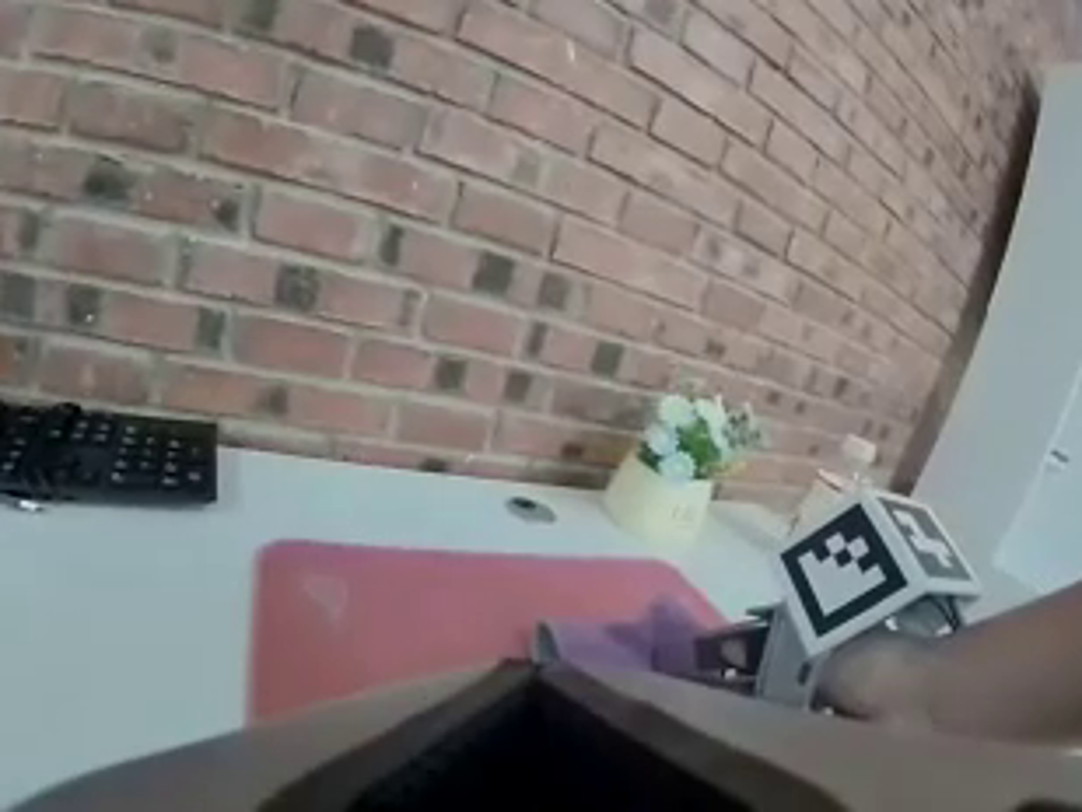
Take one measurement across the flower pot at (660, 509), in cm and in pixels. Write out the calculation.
Real span ~ 11.8 cm
Edges: (611, 487), (703, 522)
Span in pixels = sqrt((703 - 611)**2 + (522 - 487)**2) = 98 px
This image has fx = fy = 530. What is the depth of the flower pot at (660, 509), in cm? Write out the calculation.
Depth = focal length * real span / span in pixels = 530 * 11.8 / 98 = 63.8 cm
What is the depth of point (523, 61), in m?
0.479
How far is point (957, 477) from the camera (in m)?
1.018
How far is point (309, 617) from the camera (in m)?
0.313
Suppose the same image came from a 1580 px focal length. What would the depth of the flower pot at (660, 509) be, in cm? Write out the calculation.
Depth = focal length * real span / span in pixels = 1580 * 11.8 / 98 = 190.2 cm
